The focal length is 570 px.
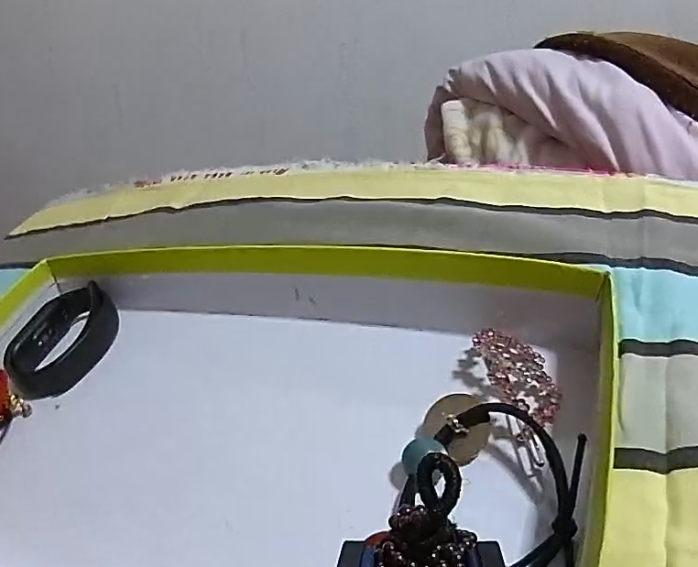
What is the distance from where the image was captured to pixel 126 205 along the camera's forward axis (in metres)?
0.397

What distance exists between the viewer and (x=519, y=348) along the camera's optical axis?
187mm

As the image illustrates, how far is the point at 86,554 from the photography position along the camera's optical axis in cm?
15.5

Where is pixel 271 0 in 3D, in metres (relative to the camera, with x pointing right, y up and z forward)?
(-0.174, 0.607, 1.083)

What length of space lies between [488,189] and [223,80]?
39.75 inches

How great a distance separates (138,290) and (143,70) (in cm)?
103.4

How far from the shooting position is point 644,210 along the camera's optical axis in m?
0.258

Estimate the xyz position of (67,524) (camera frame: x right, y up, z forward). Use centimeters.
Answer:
(-10.1, -7.7, 16.6)

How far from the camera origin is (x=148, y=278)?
0.837 feet

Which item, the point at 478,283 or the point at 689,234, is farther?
the point at 689,234

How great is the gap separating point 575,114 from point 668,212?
233 millimetres

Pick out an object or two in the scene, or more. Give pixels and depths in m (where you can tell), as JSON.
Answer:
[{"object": "pink crystal hair clip", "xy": [517, 364], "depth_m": 0.181}, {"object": "pink quilt", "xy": [604, 107], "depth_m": 0.435}, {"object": "black cord pendant", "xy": [512, 446]}, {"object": "black wristband", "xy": [63, 341]}]

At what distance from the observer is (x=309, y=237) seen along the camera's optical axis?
290mm

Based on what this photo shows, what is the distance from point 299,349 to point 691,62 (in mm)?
510

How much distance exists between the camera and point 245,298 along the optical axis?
0.782ft

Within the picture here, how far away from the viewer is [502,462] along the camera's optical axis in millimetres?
155

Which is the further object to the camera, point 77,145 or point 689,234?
point 77,145
